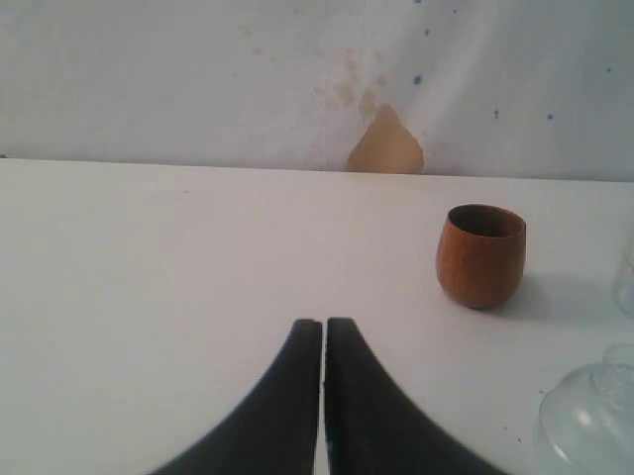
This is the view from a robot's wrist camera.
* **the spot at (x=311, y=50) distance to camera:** 67.0 cm.
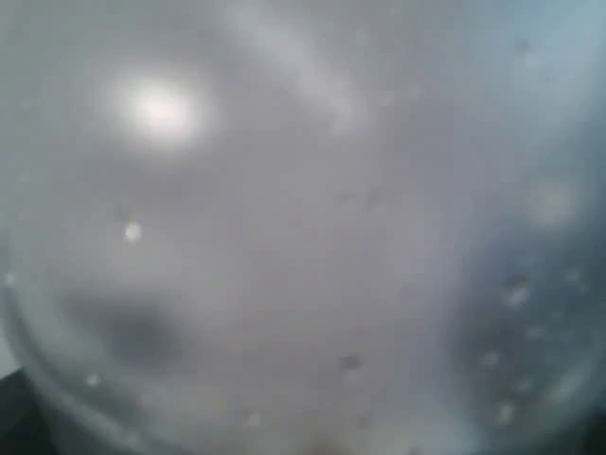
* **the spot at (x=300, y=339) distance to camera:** 6.7 cm.
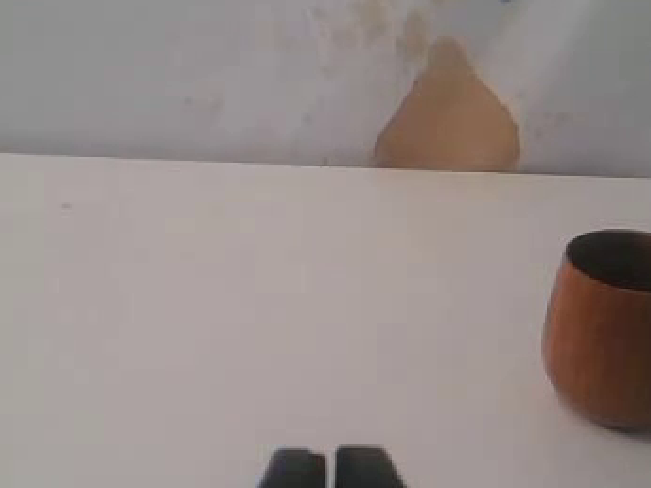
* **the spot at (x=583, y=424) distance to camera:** 44.8 cm.
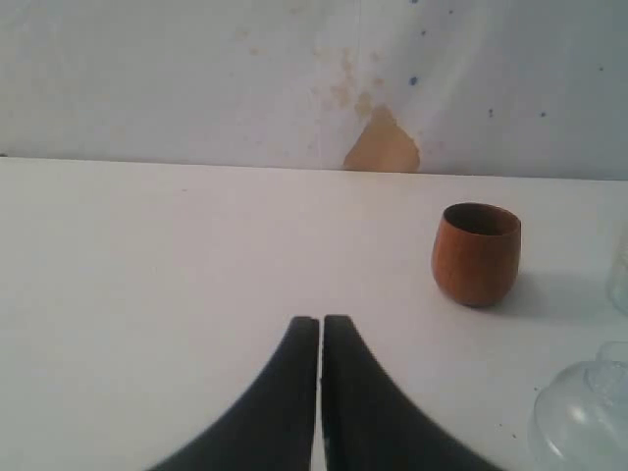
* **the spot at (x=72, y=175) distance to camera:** 71.8 cm.
